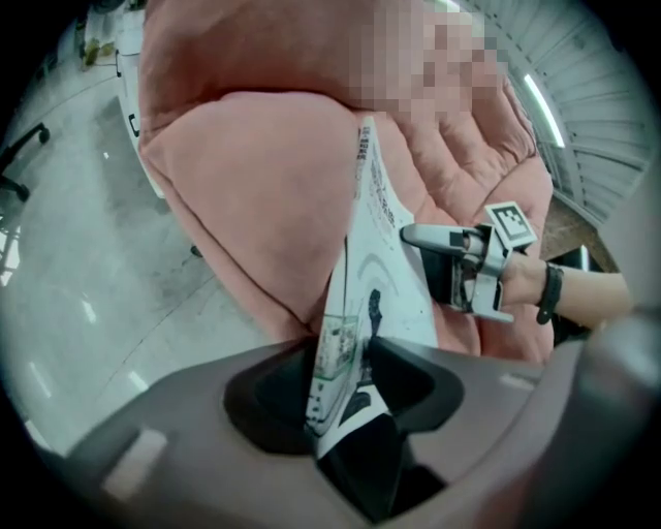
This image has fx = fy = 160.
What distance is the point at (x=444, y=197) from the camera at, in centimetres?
33.3 cm
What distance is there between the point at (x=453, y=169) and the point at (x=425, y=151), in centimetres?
10.8 cm
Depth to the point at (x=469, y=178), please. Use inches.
12.5 in
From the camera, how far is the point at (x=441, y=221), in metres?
0.332 m
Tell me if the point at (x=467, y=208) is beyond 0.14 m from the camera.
yes
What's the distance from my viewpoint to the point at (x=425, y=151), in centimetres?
27.8 cm
